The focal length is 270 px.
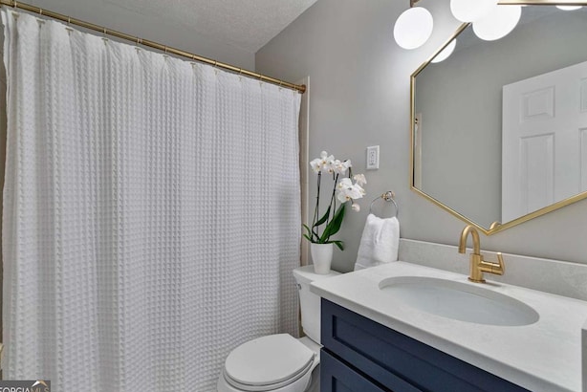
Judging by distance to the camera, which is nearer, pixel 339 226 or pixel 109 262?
pixel 109 262

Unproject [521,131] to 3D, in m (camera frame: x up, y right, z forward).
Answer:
(0.22, 0.78, 0.92)

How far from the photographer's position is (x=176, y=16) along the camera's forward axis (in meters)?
1.90

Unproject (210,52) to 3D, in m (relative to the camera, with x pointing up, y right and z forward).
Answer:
(1.13, -0.65, 2.17)

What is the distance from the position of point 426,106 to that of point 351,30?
67 centimetres

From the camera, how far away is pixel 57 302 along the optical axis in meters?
1.12

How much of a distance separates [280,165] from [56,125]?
1078mm

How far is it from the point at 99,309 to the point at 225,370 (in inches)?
24.7

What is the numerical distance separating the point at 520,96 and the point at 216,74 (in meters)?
1.38

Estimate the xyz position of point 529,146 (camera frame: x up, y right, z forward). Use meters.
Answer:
(0.16, 0.79, 0.91)

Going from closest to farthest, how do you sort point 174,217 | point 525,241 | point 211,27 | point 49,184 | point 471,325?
point 471,325 < point 525,241 < point 49,184 < point 174,217 < point 211,27

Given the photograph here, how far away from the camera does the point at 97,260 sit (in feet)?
4.01

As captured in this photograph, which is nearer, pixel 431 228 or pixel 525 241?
pixel 525 241

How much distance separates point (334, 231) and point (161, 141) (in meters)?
1.01

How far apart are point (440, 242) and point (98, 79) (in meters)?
1.63

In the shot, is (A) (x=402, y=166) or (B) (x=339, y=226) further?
(B) (x=339, y=226)

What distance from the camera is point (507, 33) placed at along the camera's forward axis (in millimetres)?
955

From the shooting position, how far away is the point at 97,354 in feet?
4.00

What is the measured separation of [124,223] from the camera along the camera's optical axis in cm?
126

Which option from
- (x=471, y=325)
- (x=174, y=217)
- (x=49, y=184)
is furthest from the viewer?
(x=174, y=217)

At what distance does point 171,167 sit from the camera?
1384 mm

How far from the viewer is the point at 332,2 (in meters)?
1.62

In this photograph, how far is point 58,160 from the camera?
113cm
